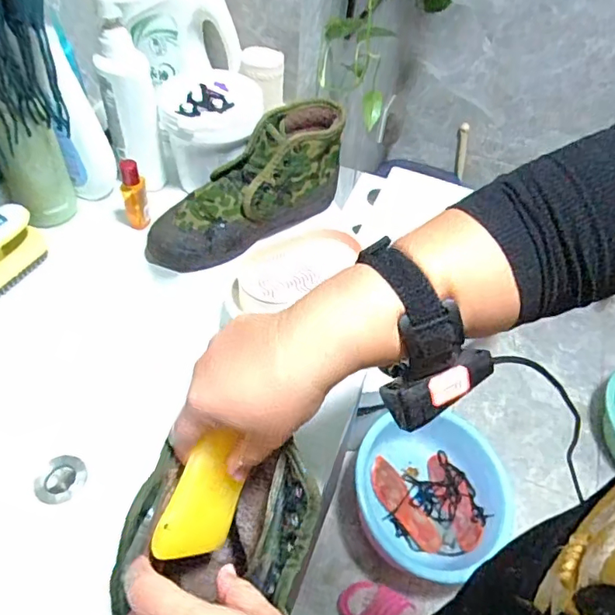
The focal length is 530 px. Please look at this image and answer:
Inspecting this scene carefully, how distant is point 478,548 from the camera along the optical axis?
45.73 inches

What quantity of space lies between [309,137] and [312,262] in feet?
0.462

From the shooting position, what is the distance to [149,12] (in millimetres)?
653

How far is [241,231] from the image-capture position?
62.2 cm

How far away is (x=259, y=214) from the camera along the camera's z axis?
0.626m

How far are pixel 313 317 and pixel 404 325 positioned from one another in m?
0.053

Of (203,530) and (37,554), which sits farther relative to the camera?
(37,554)

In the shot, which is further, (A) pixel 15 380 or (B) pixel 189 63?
(B) pixel 189 63

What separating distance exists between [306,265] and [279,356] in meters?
0.318

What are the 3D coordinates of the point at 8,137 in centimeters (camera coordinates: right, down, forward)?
(-31.2, -17.8, 55.5)

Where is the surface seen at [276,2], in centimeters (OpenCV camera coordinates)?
(-4.1, -40.0, 69.6)

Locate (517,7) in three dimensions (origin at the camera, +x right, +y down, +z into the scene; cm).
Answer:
(51.1, -73.0, 129.0)

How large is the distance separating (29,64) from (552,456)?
139.8 centimetres

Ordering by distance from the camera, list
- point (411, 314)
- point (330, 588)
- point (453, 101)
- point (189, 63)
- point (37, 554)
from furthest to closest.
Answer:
point (453, 101) > point (330, 588) > point (189, 63) > point (37, 554) > point (411, 314)

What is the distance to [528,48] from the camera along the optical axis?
52.83 inches

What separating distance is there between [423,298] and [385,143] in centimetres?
135.9

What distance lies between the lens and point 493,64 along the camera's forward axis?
1.392 m

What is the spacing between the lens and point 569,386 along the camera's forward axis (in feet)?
5.003

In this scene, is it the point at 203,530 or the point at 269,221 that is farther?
the point at 269,221

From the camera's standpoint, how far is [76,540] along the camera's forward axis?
0.602 meters

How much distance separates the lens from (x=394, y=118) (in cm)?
152.6

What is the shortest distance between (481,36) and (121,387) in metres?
1.255

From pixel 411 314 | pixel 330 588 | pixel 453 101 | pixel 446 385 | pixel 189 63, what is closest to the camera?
pixel 411 314
